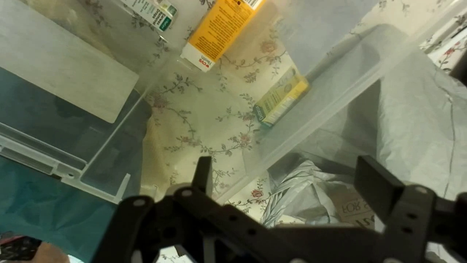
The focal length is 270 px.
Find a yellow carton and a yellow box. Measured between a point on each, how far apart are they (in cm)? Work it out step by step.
Yellow carton: at (286, 92), depth ≈ 44.8 cm
Yellow box: at (231, 14), depth ≈ 36.2 cm
Difference across the image ≈ 13.0 cm
Depth difference = 44.8 − 36.2 = 8.6 cm
Distance = √(difference across the image² + depth difference²) = √(13.0² + 8.6²) = 15.6 cm
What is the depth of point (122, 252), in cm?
8.3
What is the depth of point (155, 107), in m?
0.48
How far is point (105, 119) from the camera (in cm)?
26.9
